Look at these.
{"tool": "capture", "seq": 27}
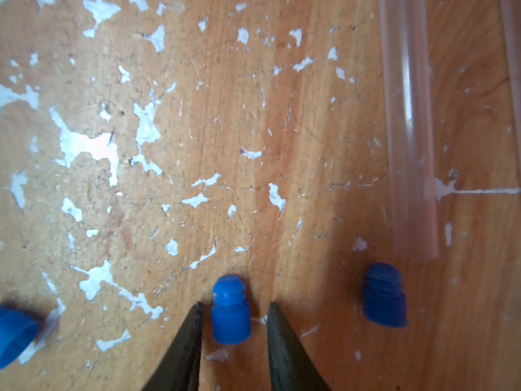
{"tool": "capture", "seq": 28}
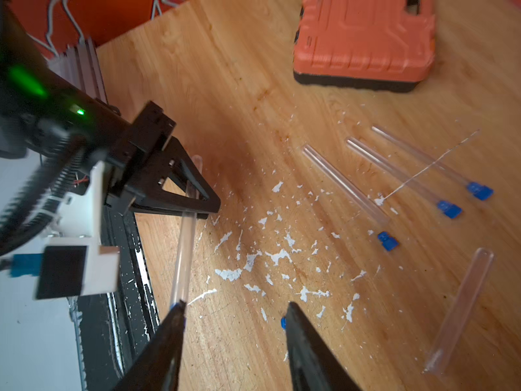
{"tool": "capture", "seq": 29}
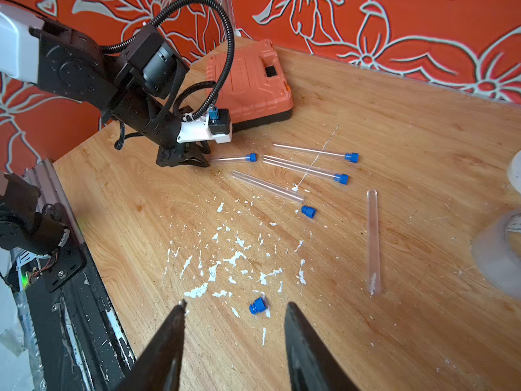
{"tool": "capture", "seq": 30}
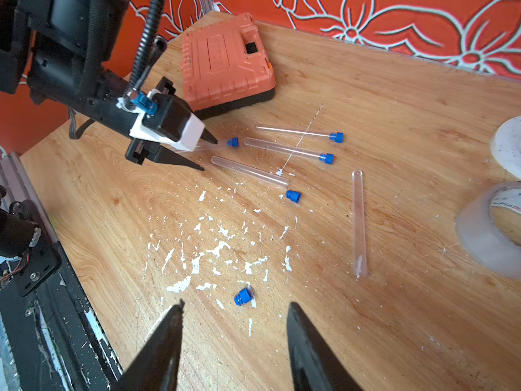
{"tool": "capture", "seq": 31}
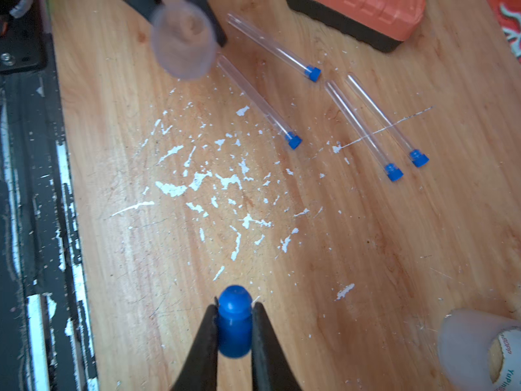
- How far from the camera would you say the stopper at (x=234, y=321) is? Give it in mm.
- 85 millimeters from the camera.
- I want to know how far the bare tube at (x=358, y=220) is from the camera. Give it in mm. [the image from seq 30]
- Its depth is about 332 millimeters.
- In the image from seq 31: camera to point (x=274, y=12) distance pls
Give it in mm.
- 340 millimeters from the camera.
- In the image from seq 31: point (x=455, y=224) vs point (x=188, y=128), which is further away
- Probably point (x=455, y=224).
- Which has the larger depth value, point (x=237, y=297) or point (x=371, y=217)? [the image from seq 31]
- It's point (x=371, y=217).
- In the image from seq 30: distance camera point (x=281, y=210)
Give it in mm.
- Looks like 352 millimeters.
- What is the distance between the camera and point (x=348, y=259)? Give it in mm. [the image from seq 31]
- 296 millimeters, roughly.
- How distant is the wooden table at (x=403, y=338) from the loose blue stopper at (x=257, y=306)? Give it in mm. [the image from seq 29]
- approx 171 millimeters
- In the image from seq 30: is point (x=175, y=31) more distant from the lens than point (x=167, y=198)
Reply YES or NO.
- YES.
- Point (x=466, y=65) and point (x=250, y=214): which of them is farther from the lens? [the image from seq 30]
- Point (x=466, y=65) is the more distant one.
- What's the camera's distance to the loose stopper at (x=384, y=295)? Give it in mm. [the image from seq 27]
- Roughly 99 millimeters.
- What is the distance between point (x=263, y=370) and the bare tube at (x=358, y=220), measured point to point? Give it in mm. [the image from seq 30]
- About 220 millimeters.
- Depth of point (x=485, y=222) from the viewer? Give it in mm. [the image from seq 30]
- It's about 275 millimeters away.
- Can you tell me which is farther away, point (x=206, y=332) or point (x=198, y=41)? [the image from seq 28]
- Point (x=198, y=41), by depth.
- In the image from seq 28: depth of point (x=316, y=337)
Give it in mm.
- The depth is 77 millimeters.
